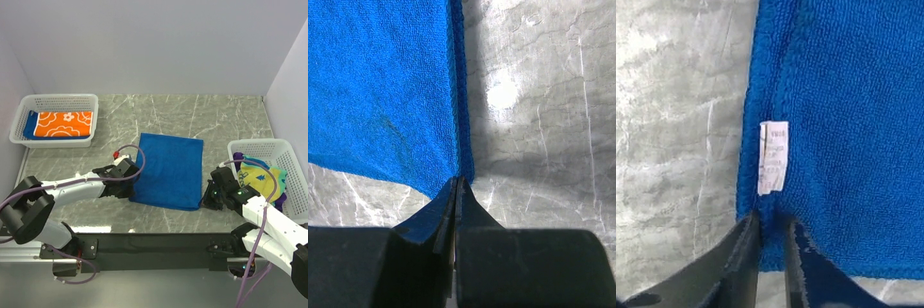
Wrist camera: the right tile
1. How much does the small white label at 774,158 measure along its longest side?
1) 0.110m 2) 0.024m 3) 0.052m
2
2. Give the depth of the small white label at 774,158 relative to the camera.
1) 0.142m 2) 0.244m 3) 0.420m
1
